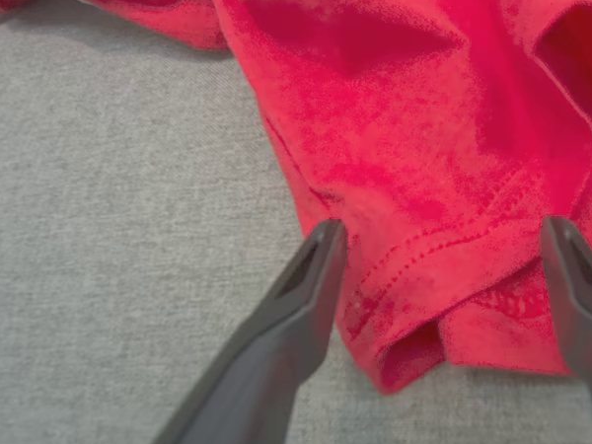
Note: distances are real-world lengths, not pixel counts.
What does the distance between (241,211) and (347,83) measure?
45 millimetres

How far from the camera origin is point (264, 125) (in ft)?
0.45

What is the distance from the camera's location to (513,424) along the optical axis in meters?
0.09

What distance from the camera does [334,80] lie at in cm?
12.9

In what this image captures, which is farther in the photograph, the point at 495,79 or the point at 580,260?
the point at 495,79

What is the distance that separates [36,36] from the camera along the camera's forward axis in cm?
23.0

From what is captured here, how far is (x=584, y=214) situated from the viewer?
97 mm

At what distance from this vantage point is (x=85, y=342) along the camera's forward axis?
0.480 ft

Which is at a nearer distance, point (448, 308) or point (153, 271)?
point (448, 308)

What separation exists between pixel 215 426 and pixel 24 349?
10.8 cm

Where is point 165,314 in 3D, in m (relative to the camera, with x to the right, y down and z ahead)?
(-0.033, 0.024, 0.139)

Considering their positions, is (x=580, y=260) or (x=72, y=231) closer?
(x=580, y=260)

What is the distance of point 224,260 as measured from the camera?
0.14m

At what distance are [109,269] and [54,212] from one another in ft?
0.11

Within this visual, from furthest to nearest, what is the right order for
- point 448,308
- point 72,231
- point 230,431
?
1. point 72,231
2. point 448,308
3. point 230,431

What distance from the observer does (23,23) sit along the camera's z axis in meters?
0.24

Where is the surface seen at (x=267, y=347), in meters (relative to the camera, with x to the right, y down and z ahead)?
(-0.004, 0.019, 0.078)

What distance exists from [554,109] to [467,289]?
45 mm

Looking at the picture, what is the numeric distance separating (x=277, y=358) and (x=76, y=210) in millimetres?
112

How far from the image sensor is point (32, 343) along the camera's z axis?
6.07 inches

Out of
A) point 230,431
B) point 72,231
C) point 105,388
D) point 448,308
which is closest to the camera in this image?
point 230,431

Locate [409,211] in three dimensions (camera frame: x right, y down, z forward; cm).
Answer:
(2.5, -0.2, 10.7)

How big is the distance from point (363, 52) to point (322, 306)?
6.7 cm
